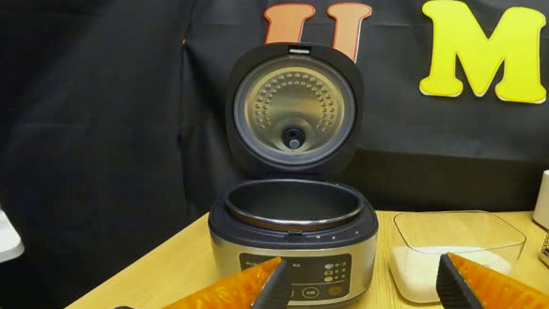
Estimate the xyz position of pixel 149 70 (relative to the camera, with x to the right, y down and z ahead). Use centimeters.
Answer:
(-39.7, -26.9, 82.5)

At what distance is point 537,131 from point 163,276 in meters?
0.844

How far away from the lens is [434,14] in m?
0.581

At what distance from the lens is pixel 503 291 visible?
80mm

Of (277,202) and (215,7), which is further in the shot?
(215,7)

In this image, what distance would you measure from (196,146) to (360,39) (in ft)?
1.958

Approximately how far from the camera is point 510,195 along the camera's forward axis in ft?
1.908

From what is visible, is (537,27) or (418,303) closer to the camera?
(418,303)

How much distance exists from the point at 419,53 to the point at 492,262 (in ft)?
1.871

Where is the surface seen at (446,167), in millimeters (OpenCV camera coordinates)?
(413, 42, 638)

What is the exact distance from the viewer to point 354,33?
695 millimetres

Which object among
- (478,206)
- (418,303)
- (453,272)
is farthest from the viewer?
(478,206)

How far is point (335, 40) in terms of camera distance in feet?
2.369

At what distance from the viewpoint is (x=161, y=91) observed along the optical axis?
0.860m

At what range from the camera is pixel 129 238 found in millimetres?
817

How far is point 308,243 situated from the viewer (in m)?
0.281

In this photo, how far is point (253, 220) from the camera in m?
0.317

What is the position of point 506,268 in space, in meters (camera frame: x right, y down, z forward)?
(0.294, 0.188, 0.285)

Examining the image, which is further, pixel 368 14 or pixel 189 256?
pixel 368 14

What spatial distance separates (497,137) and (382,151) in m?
0.295

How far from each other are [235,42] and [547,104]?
0.879 metres

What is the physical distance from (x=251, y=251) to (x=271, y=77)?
278 mm

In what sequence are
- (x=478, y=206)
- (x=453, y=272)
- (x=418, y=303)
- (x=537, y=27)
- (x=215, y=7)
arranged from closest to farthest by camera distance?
1. (x=453, y=272)
2. (x=418, y=303)
3. (x=537, y=27)
4. (x=478, y=206)
5. (x=215, y=7)
